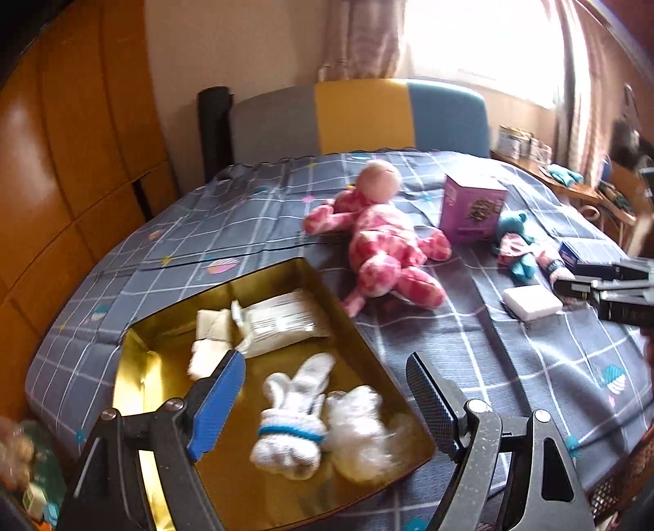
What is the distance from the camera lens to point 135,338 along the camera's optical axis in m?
0.272

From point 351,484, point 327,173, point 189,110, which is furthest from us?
point 189,110

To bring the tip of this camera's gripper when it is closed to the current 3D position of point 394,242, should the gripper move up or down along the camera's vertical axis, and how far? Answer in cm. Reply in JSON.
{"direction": "up", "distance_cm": 8.6}

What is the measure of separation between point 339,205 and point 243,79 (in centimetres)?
106.4

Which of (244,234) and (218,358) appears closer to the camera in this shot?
(218,358)

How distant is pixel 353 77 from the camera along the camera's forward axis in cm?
82.4

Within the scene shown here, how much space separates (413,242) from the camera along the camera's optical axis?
11.96 inches

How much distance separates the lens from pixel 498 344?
9.42 inches

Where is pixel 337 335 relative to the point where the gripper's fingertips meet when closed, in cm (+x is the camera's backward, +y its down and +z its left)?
(-14.5, 2.2, -1.4)

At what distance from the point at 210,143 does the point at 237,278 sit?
0.982m

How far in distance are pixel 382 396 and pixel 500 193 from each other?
0.367 m

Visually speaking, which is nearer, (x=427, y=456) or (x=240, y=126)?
(x=427, y=456)

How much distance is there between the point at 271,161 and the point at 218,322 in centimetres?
84.5

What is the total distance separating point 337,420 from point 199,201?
81.4 cm

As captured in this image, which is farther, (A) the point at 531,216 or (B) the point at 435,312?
(A) the point at 531,216

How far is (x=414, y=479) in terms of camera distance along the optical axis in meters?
0.155

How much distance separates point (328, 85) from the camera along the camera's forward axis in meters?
0.773

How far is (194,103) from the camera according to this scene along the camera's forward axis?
926mm

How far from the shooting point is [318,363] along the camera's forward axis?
0.230 m

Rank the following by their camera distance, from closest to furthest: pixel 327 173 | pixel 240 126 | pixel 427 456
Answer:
pixel 427 456 < pixel 327 173 < pixel 240 126

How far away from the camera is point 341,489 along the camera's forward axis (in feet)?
0.519

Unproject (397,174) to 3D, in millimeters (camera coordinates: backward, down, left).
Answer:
(-365, -178, -117)

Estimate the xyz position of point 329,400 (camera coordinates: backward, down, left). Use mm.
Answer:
(-189, 94, -4)

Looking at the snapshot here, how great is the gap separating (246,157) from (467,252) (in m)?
0.919

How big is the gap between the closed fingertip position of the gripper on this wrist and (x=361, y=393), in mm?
81

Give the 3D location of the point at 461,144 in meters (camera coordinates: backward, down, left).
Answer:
(-0.809, -0.583, -0.567)

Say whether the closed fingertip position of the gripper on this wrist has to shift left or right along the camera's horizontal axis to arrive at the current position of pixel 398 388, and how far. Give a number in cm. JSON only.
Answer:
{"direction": "right", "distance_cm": 5.6}
